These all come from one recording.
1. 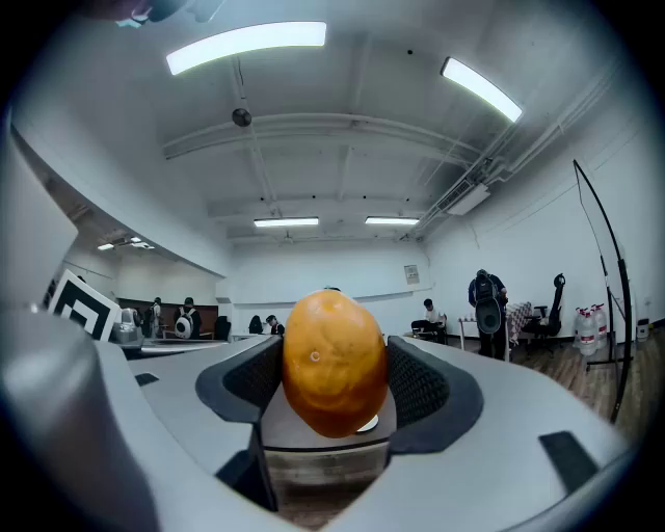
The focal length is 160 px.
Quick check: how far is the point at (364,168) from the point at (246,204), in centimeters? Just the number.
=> 269
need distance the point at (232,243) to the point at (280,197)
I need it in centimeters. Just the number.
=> 235
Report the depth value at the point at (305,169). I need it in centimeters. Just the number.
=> 265
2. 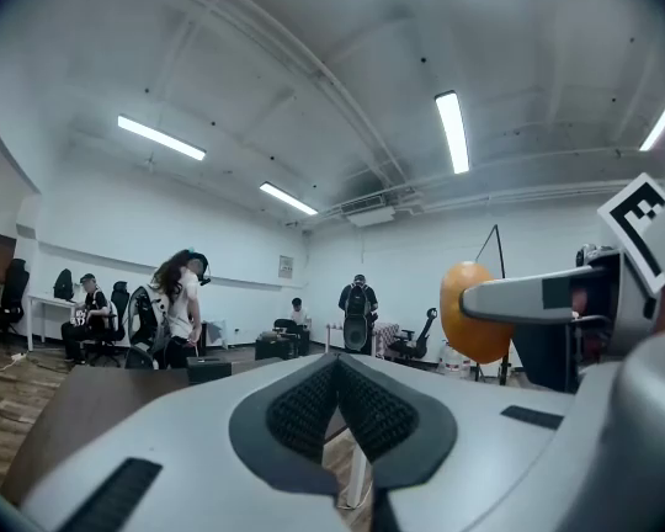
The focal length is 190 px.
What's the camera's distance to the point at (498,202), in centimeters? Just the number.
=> 262
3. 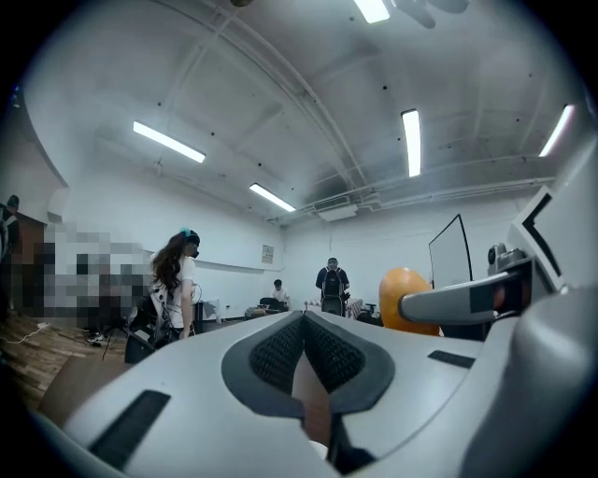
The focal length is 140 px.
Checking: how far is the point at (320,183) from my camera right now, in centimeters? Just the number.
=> 345
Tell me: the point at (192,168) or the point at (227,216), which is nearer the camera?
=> point at (192,168)
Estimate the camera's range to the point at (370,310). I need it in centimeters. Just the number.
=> 274
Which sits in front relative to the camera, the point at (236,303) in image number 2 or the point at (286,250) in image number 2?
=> point at (236,303) in image number 2
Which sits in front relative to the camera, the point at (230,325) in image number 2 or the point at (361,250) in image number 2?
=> point at (230,325) in image number 2
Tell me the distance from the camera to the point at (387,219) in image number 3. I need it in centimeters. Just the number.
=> 339
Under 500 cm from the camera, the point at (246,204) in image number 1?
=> yes
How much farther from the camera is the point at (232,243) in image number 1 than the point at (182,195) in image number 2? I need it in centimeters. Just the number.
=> 133
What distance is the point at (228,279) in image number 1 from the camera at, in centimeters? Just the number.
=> 407
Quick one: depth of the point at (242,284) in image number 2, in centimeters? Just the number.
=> 404
